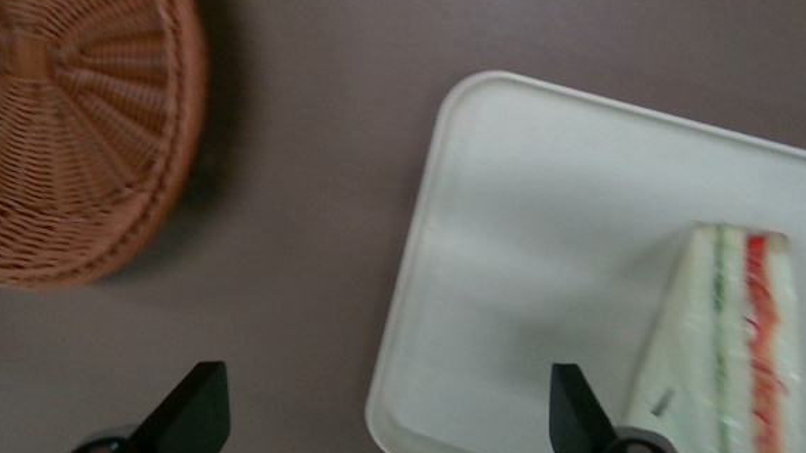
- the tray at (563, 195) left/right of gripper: right
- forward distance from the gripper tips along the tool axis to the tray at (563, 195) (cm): 16.4
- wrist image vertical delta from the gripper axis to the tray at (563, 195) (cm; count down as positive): -2.5
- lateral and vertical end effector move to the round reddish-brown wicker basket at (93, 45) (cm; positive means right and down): [-20.5, -11.6]
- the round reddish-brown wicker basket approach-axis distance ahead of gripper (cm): 20.9
